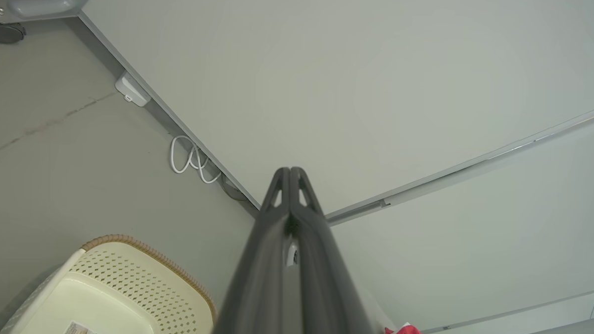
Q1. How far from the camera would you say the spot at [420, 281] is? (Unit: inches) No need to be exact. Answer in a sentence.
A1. The camera sees the spot at [420, 281] at a depth of 47 in.

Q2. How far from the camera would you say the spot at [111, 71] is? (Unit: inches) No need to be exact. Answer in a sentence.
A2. The camera sees the spot at [111, 71] at a depth of 27 in.

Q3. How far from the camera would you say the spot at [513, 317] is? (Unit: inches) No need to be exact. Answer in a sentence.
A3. The camera sees the spot at [513, 317] at a depth of 50 in.

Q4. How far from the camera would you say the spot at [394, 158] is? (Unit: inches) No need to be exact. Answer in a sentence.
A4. The camera sees the spot at [394, 158] at a depth of 31 in.

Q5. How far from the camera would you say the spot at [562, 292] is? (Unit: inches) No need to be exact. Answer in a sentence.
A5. The camera sees the spot at [562, 292] at a depth of 47 in.

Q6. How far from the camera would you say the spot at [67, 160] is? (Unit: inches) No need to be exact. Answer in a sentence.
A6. The camera sees the spot at [67, 160] at a depth of 20 in.

